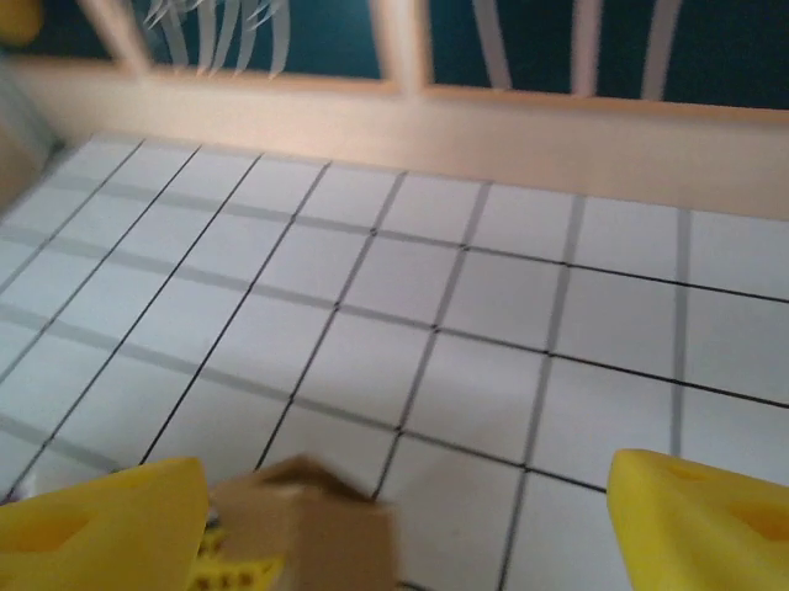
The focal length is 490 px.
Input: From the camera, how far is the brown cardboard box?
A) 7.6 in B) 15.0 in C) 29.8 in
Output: A)
